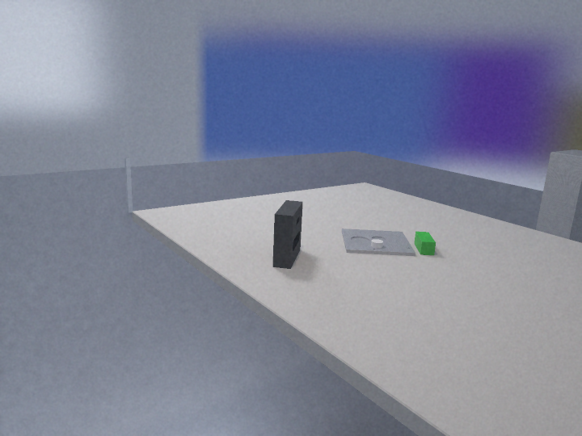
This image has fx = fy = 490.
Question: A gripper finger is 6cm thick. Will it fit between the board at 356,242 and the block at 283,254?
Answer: yes

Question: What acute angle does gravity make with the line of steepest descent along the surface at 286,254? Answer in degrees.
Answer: 0

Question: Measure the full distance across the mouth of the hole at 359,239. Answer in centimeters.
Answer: 5

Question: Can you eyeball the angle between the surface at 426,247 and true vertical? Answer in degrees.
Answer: 0

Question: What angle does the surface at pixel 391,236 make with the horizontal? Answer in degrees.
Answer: 0

